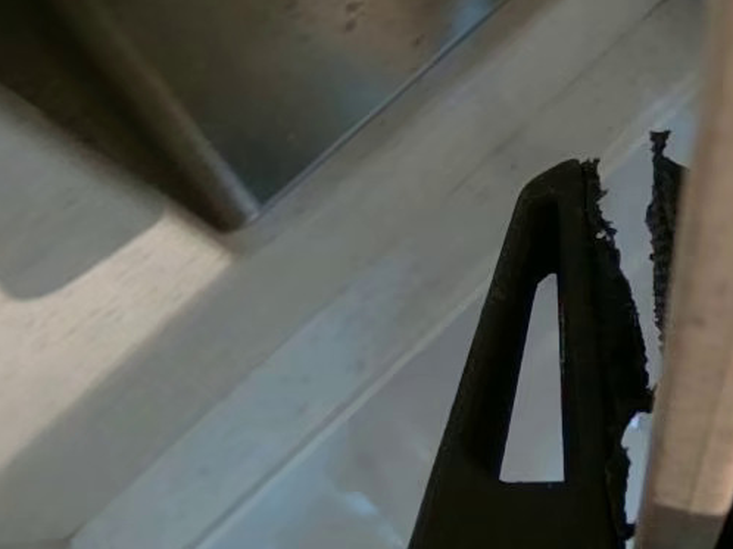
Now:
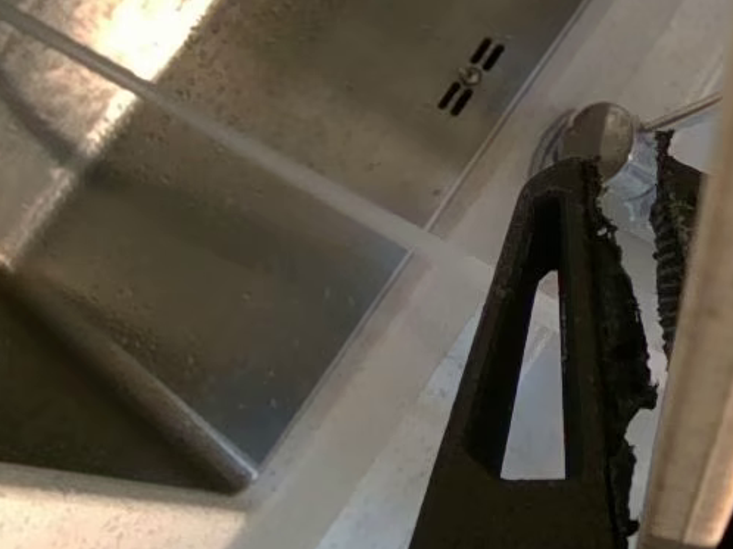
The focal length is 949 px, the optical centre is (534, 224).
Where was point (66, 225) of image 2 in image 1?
out of view
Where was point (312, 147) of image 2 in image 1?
out of view
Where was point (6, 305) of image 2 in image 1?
out of view
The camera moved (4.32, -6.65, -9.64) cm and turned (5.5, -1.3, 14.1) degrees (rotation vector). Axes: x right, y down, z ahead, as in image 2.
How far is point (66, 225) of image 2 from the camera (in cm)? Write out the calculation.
In image 1: out of view, so can't triangulate
Estimated depth ≈ 53.6 cm
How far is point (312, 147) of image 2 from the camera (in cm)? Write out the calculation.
In image 1: out of view, so can't triangulate
Estimated depth ≈ 53.3 cm
